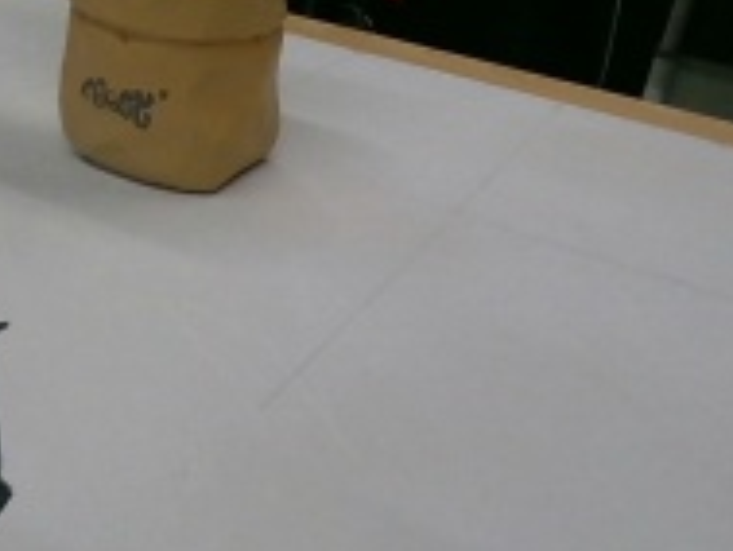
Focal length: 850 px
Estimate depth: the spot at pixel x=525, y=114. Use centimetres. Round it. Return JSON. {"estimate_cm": 42}
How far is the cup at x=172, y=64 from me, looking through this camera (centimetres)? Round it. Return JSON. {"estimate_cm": 29}
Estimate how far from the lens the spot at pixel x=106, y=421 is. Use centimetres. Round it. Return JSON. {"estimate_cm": 21}
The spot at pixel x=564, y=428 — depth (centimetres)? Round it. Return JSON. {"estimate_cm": 22}
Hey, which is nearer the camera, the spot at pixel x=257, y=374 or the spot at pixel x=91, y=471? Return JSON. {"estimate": "spot at pixel x=91, y=471"}
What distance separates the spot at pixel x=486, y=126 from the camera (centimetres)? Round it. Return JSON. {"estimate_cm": 41}
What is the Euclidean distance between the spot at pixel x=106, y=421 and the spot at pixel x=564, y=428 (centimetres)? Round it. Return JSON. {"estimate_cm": 12}
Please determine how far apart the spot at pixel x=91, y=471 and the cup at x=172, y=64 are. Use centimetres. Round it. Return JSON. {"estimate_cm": 15}
